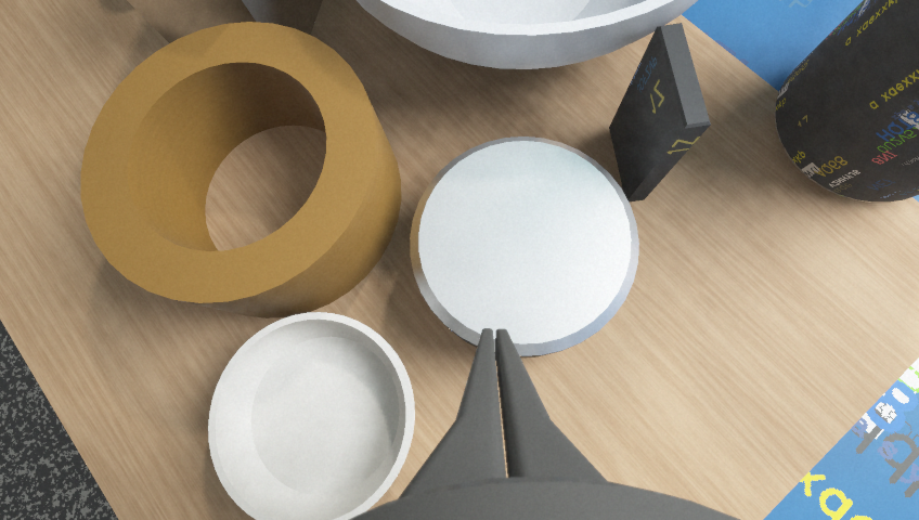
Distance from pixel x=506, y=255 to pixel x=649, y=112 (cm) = 7.2 cm
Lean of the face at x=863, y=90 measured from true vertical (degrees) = 0°
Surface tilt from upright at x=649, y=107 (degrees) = 0°
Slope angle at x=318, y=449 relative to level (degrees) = 0°
